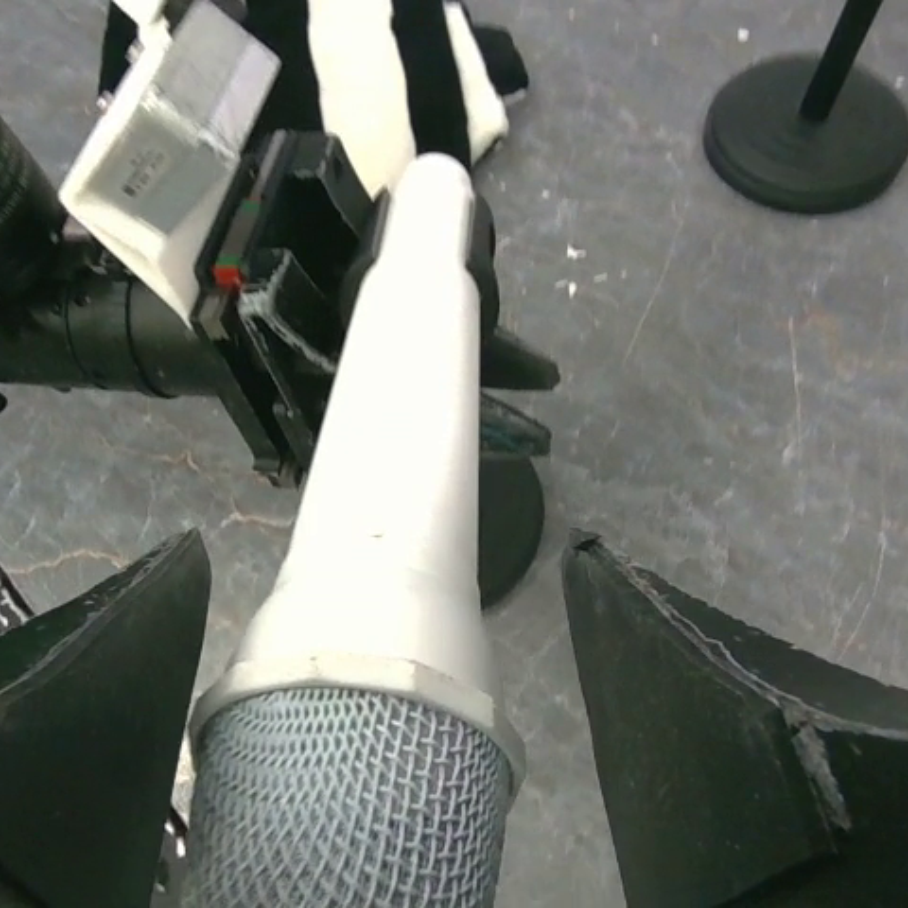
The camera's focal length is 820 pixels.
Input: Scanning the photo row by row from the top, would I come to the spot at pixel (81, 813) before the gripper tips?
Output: no
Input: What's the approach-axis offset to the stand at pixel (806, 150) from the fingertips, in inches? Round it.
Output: 13 in
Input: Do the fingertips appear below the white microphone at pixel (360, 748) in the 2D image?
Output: no
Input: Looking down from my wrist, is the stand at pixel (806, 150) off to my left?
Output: no
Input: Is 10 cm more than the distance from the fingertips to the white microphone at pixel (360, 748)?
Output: yes
